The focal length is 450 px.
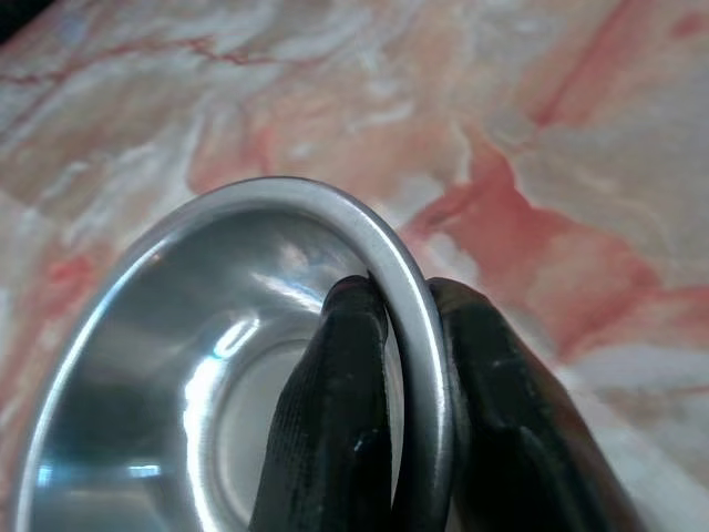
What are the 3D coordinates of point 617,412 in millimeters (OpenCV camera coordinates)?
(62, 35, 105)

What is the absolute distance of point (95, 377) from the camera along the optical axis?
0.128 metres

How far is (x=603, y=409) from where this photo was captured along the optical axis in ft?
0.348

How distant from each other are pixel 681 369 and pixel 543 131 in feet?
0.293

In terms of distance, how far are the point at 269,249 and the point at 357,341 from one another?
6.5cm

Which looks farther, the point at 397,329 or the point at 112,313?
the point at 112,313

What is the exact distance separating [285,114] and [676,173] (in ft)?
0.562

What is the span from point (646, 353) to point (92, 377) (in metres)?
0.148

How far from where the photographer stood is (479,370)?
0.207 ft

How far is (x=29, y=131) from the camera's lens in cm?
38.4

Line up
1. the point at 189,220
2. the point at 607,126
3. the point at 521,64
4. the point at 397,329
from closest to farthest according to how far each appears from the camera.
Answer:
the point at 397,329
the point at 189,220
the point at 607,126
the point at 521,64

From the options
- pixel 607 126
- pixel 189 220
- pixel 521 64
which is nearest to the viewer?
pixel 189 220

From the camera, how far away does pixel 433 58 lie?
20.3 centimetres

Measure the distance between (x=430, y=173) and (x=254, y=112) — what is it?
4.78 inches

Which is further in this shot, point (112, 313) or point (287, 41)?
point (287, 41)

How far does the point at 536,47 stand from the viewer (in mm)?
180

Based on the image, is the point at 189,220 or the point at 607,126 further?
the point at 607,126

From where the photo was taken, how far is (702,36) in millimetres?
150

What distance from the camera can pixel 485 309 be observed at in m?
0.076

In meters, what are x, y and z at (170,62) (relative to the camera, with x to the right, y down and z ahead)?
(-0.136, -0.150, 0.332)

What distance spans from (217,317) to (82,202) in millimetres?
187

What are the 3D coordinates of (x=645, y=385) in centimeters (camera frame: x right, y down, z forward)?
(7.0, 2.9, 10.5)

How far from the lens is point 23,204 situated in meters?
0.308
